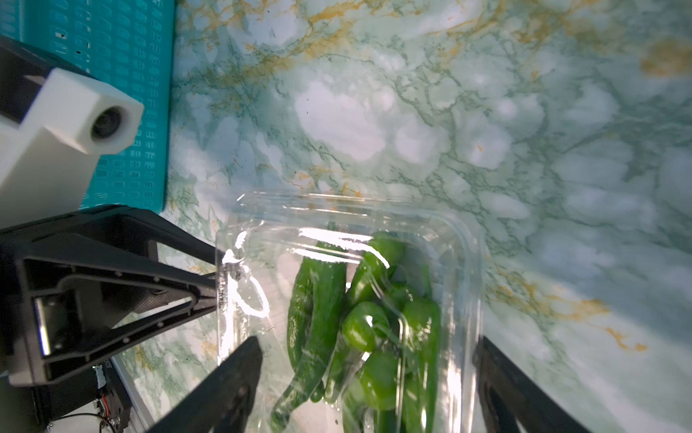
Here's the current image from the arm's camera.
Query: Is the teal basket located at (114,36) right of the gripper or left of it?
Result: For the teal basket located at (114,36), it's left.
Query: Measure how far the teal basket located at (114,36) sits above or below the gripper's centerline in the wrist view.
Result: 4.9 inches up in the wrist view.
Query: The teal basket located at (114,36) — how far ahead of the fingertips along the approach axis?
Result: About 8.1 inches.
